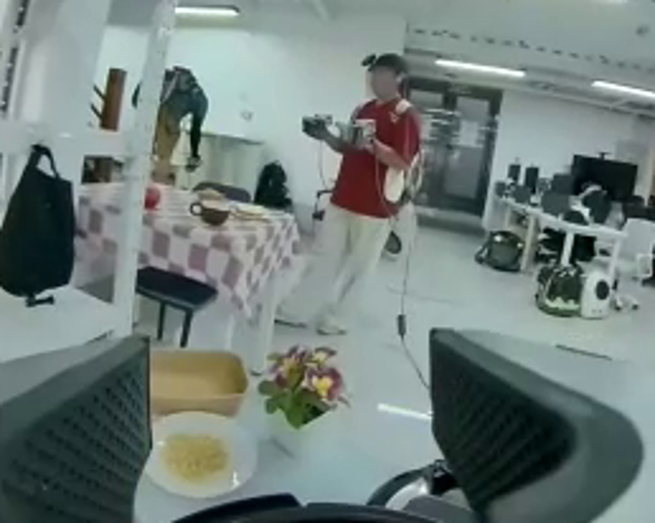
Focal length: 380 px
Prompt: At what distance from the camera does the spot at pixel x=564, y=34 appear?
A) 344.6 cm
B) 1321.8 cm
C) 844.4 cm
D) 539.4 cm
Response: A

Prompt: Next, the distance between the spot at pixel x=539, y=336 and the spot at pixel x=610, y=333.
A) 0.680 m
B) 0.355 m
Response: A

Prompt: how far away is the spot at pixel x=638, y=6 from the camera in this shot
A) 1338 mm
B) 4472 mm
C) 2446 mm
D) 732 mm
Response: C

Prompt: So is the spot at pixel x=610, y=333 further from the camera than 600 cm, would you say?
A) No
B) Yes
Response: A

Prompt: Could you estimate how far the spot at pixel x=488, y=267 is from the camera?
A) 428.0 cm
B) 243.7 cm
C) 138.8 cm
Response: A

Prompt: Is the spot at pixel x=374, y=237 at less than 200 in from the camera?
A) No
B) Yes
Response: B

